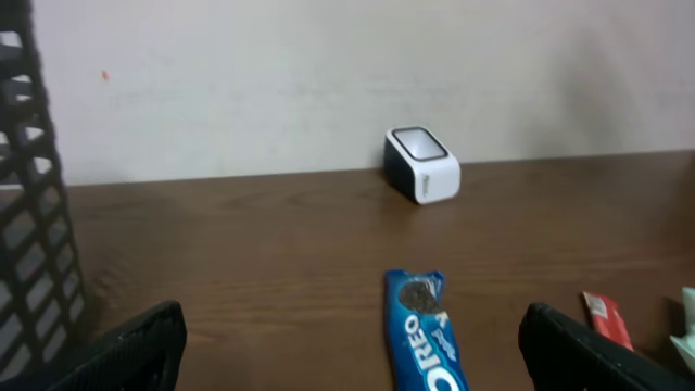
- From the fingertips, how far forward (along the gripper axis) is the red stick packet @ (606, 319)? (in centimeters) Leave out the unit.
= 18.2
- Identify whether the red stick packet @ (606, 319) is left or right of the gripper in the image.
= right
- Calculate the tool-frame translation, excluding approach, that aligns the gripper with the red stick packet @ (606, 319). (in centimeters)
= right by 25.0, down by 18.5
